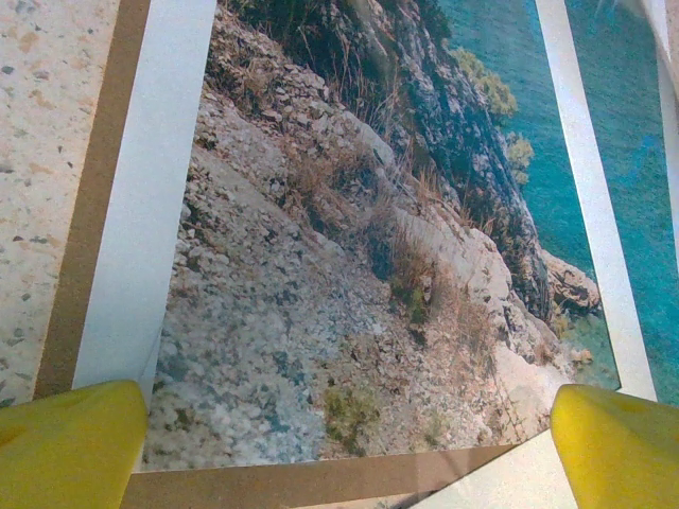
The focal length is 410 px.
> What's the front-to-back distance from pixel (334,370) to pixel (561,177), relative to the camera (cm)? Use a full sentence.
The additional distance from the camera to pixel (561,177), beyond pixel (334,370), is 7.2 cm.
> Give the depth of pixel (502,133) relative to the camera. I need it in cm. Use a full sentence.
Along the camera's viewing axis, pixel (502,133) is 17.6 cm out.
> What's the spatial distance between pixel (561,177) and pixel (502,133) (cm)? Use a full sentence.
Pixel (502,133) lies at a distance from pixel (561,177) of about 4.2 cm.
